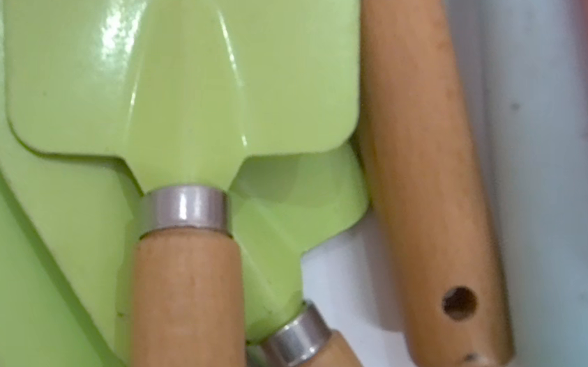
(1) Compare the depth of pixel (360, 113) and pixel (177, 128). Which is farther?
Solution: pixel (360, 113)
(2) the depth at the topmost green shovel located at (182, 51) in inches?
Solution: 3.5 inches
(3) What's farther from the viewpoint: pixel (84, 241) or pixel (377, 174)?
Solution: pixel (377, 174)
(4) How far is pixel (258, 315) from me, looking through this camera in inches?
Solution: 4.0 inches
